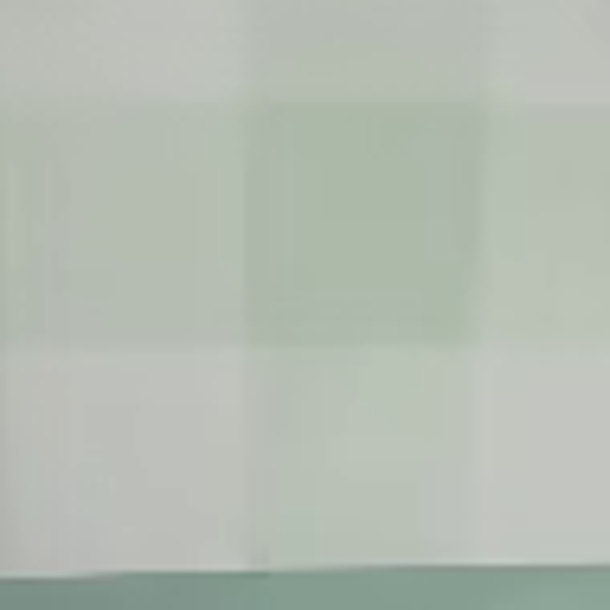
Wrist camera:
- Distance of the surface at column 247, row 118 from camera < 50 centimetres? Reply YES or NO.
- YES
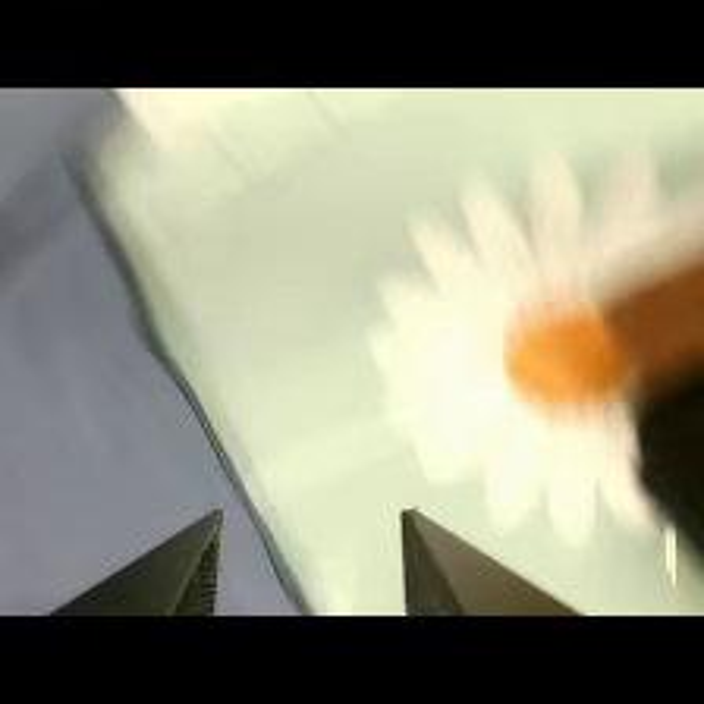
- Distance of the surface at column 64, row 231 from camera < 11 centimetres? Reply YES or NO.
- NO
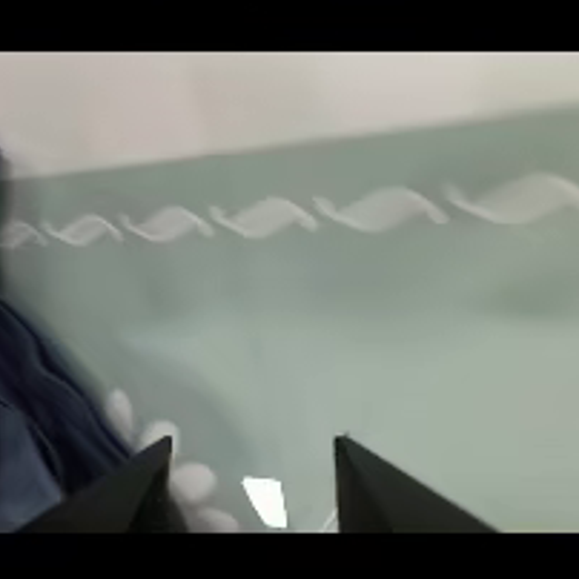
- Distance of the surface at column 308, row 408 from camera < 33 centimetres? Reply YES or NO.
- YES
